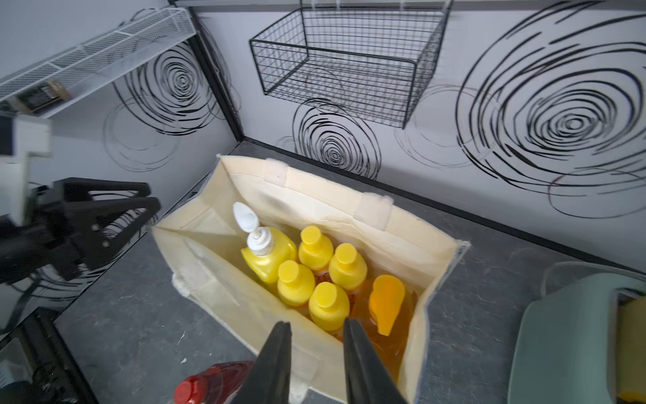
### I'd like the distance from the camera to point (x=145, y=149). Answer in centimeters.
67.0 centimeters

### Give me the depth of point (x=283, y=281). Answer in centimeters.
28.1 centimeters

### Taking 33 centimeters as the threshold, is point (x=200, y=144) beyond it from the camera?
yes

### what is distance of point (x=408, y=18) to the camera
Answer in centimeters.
37.1 centimeters

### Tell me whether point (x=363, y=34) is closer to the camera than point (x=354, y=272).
no

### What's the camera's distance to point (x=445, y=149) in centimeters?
51.3 centimeters

